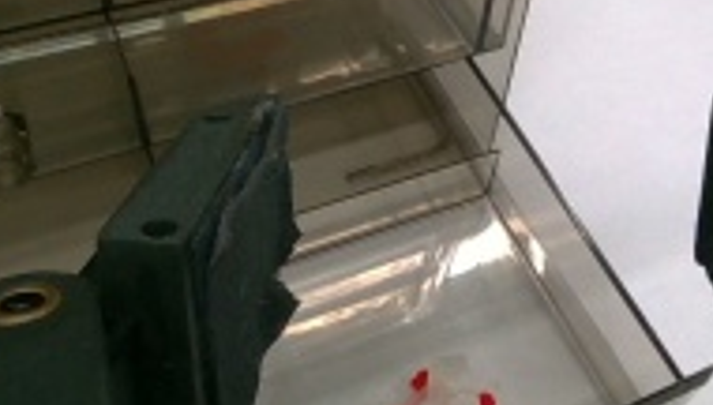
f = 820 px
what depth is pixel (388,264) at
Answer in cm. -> 18.9 cm
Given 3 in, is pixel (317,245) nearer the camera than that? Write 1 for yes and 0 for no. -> 0
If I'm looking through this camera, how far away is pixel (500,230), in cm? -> 19.5 cm
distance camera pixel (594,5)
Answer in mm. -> 247 mm
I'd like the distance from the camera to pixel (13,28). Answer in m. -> 0.128 m
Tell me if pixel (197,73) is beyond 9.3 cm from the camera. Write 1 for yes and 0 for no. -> 1
